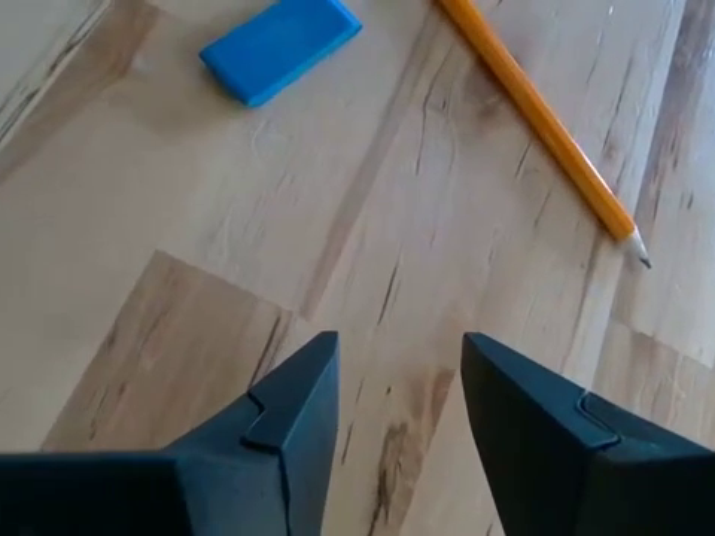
Input: If the pencil at [539, 127] were moved to the other side of the blue eraser at [279, 48], which way would it travel in the picture, left or right?
Output: Left.
Input: If the goal is to get the pencil at [539, 127] nearer the photo's vertical midline, should I tap its left or right side?
Output: Right.
